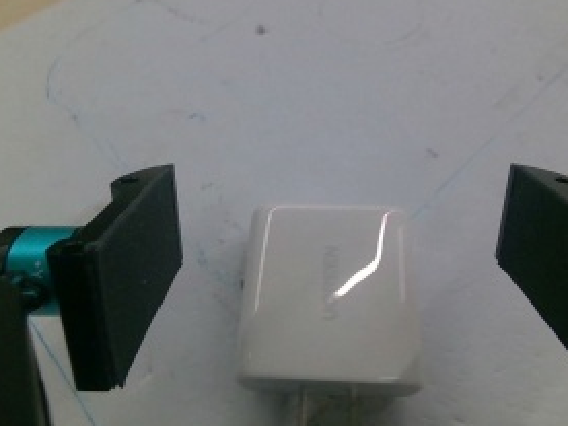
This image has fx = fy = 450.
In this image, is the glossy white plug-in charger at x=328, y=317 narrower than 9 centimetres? yep
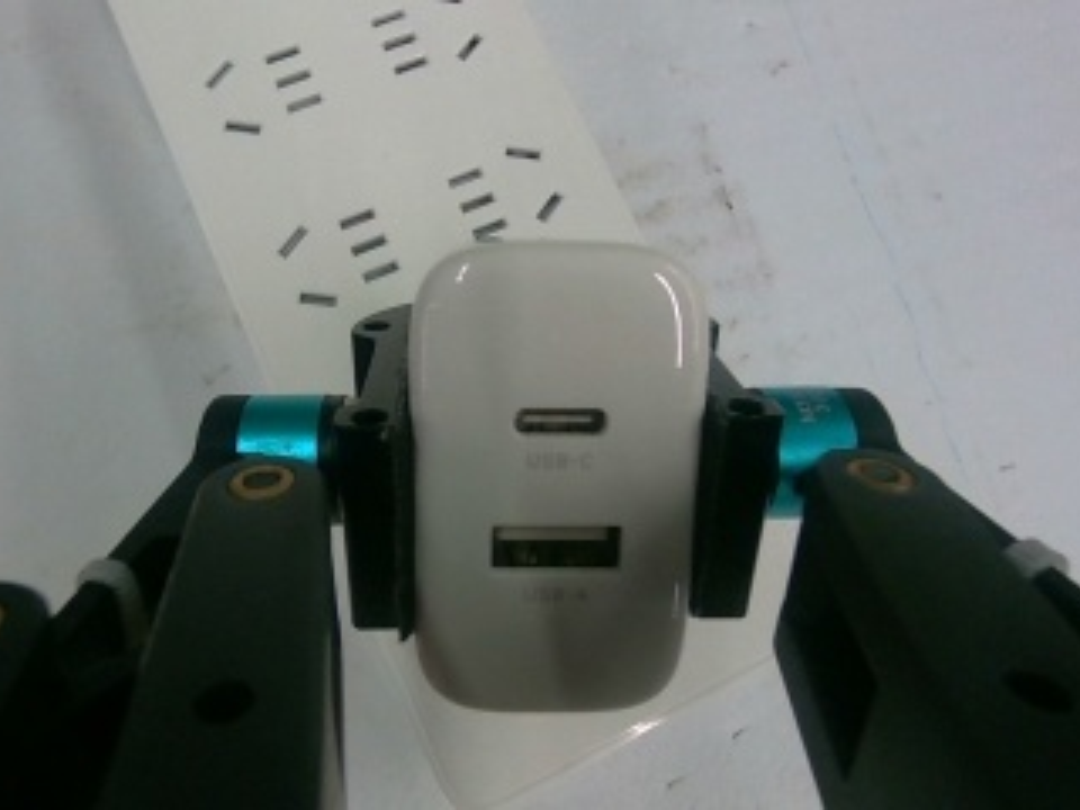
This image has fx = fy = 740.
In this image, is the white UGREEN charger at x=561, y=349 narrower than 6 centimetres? yep
